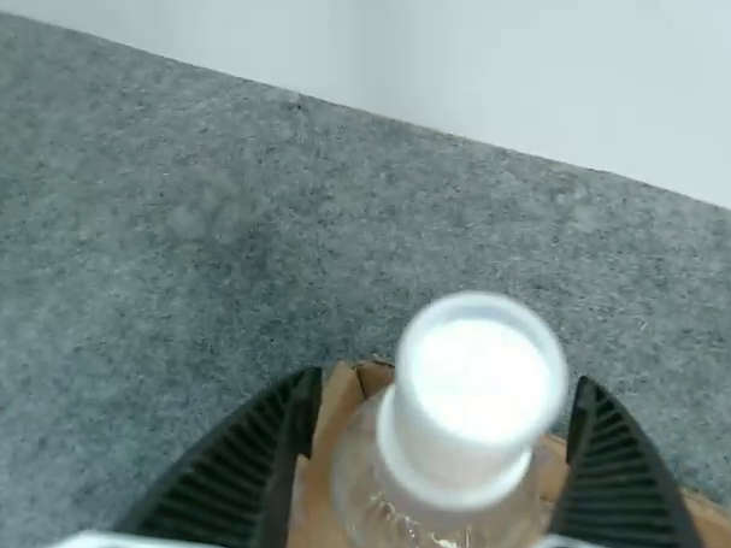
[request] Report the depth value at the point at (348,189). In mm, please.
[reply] 247 mm
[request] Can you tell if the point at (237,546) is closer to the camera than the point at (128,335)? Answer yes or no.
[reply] Yes
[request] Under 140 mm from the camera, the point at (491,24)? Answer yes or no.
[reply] No
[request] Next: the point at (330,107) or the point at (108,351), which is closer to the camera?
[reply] The point at (108,351)
